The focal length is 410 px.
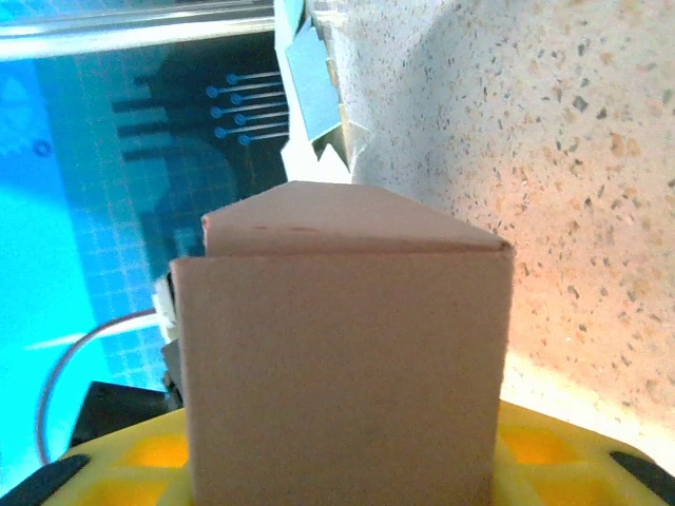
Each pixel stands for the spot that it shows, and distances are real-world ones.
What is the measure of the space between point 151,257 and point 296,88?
483 mm

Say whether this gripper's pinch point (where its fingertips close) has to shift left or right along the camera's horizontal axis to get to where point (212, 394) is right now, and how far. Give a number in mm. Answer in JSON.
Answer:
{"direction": "left", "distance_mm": 18}

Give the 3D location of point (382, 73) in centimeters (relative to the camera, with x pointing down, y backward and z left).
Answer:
(-10.7, -23.9, -2.5)

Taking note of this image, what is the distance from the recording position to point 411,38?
0.631 feet

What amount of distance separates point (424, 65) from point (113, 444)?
0.182 meters

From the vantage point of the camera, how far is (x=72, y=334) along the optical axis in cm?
70.8

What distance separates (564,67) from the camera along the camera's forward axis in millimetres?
107

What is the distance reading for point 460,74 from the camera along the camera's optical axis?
157mm

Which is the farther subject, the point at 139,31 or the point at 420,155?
the point at 139,31

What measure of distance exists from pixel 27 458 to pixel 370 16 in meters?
0.871

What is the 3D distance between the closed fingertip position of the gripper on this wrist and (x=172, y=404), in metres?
0.216

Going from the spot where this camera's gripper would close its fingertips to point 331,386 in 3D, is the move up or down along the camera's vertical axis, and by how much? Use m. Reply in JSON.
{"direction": "up", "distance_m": 0.018}

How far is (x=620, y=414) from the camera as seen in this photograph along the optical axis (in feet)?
0.363

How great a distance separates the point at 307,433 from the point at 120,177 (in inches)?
30.42

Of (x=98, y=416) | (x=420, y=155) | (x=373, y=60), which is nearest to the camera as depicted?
(x=420, y=155)

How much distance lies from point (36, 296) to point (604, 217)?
2.738 ft

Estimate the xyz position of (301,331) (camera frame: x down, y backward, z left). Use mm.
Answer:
(9, -52, 5)

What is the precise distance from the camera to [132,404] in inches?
12.26

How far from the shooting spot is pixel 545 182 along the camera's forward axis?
0.400ft

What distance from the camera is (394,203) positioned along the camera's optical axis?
0.087 m

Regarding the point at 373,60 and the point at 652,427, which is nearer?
the point at 652,427

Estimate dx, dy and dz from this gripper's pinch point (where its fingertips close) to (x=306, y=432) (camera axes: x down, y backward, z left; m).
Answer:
(-0.011, 0.038, 0.006)

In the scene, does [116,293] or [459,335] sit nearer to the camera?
[459,335]

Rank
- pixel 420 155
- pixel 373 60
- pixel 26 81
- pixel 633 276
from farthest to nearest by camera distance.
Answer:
pixel 26 81
pixel 373 60
pixel 420 155
pixel 633 276

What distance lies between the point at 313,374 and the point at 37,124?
843mm

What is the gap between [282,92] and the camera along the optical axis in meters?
0.752

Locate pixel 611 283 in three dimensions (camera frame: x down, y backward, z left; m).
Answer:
(0.007, -0.105, -0.070)
